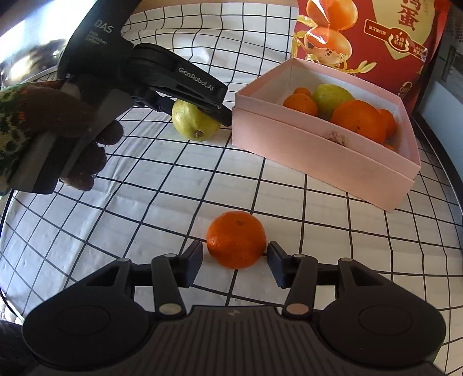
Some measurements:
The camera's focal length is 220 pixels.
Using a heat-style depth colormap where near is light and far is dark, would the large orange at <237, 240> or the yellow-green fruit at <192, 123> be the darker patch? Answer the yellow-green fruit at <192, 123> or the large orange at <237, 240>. the yellow-green fruit
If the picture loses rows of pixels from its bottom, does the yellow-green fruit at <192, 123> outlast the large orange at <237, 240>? yes
